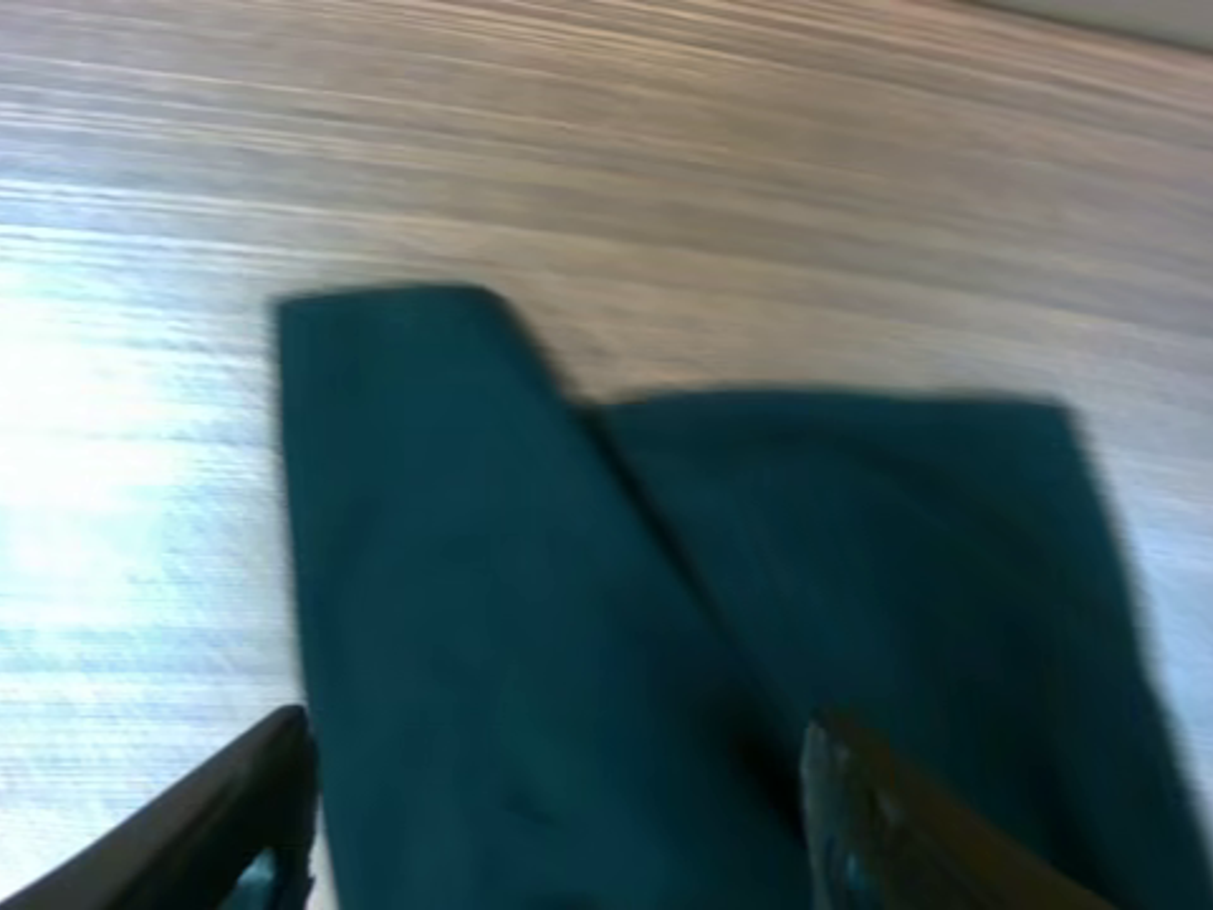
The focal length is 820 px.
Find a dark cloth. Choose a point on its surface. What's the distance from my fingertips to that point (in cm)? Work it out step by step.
Where the fingertips would meet: at (561, 748), depth ≈ 9.5 cm
Dark cloth: at (607, 582), depth ≈ 25.1 cm
Forward = object depth - fingertip depth = 25.1 - 9.5 = 15.6 cm
Right of the fingertips ≈ 1.3 cm
Down from the fingertips ≈ 0.4 cm
Straight-line distance = sqrt(forward^2 + right^2 + down^2) = sqrt(15.6^2 + 1.3^2 + 0.4^2) = 15.7 cm
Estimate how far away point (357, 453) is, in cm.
24.4
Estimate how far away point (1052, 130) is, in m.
0.279
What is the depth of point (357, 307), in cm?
24.6
